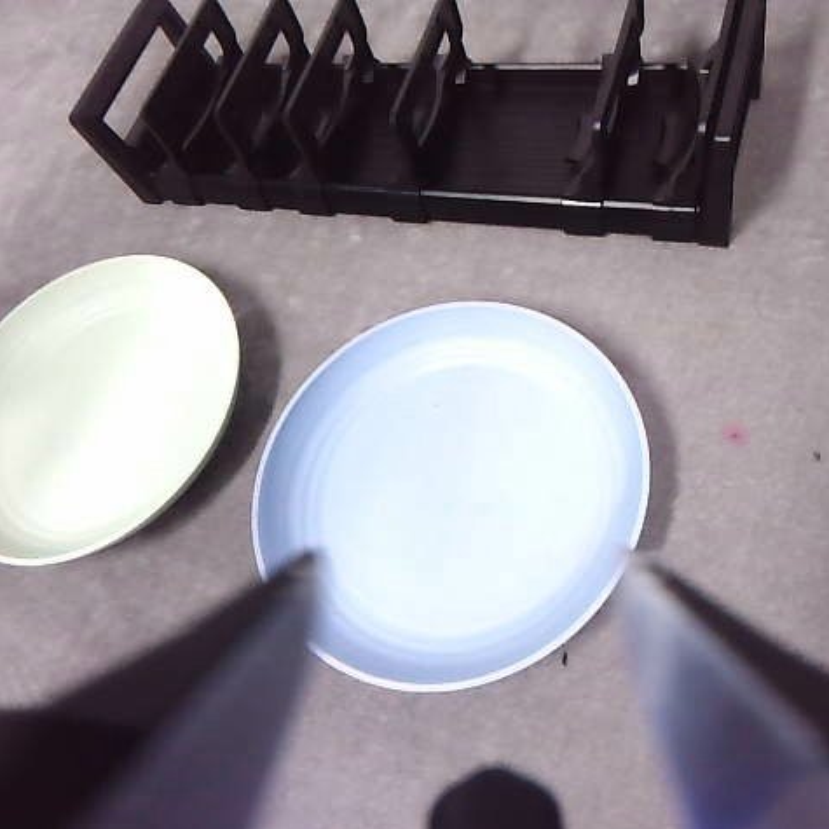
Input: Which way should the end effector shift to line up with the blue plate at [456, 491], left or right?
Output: Left.
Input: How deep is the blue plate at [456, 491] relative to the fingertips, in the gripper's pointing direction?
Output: About 0.247 metres.
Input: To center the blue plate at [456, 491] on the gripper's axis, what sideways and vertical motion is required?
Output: 0.014 metres to the left; 0.110 metres down.
